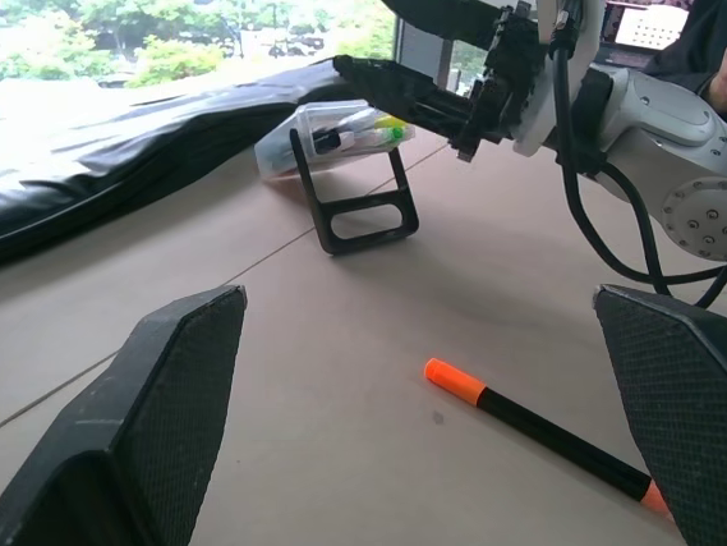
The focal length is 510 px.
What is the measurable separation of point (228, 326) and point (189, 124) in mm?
348

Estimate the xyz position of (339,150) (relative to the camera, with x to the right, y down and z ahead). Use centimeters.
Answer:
(-1.6, -8.0, 33.2)

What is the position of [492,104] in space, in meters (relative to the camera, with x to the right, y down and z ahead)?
(0.067, -0.087, 0.260)

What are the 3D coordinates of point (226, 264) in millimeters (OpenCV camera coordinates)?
(-88, -6, 329)

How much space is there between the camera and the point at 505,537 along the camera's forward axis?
19.2cm

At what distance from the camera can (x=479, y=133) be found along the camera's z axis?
270mm

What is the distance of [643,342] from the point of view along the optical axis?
0.273 ft

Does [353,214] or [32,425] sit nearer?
[32,425]

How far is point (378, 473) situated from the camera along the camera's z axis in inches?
8.29

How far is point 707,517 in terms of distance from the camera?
0.067 metres

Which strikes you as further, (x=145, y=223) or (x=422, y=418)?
(x=145, y=223)

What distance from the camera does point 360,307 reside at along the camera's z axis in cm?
30.5

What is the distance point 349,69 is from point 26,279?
219 mm

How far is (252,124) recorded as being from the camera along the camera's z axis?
1.513ft

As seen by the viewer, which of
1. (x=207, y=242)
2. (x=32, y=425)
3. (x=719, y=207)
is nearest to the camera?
(x=32, y=425)

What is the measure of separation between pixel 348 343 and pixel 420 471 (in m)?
0.085

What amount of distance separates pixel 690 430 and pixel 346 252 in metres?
0.290

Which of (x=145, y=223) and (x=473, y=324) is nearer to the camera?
(x=473, y=324)

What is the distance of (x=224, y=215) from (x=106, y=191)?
0.080 metres

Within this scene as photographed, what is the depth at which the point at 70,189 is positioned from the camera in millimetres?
325

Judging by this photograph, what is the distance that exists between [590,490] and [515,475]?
0.033 meters

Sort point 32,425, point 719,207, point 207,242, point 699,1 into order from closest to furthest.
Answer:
point 32,425, point 719,207, point 207,242, point 699,1

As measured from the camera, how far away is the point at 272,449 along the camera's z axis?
0.707ft
